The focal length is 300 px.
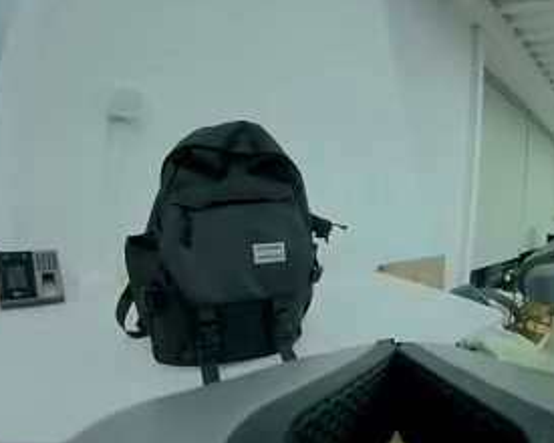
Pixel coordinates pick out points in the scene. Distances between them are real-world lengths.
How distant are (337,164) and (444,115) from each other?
0.94m

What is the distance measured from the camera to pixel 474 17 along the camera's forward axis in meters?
1.62

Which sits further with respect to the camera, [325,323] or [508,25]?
[508,25]

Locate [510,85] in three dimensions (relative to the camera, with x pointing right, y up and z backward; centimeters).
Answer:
(230.1, 144.3, -230.1)

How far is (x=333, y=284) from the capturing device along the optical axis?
1.05 meters

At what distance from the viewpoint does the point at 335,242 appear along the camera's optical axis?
1.30m

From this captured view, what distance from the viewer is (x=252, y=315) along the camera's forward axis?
0.49 metres

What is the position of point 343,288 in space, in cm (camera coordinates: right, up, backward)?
(21.4, -23.0, -100.1)

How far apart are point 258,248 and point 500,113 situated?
10.021 feet

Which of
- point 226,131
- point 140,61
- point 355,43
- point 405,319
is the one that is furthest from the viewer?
point 355,43

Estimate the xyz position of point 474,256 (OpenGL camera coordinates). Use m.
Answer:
(1.705, -0.344, -2.284)

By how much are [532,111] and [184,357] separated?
4.29m

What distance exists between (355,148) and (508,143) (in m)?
2.39

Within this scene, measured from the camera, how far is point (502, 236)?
2.57m

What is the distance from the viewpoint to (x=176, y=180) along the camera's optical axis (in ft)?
1.66

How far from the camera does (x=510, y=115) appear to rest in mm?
2465

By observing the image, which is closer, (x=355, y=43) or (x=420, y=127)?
(x=355, y=43)

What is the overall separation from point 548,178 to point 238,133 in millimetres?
5080

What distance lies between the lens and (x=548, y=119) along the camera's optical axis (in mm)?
2922

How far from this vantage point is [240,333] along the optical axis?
1.589ft

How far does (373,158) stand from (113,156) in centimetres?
104.1

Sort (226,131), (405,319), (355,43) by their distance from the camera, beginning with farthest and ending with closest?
(355,43), (405,319), (226,131)
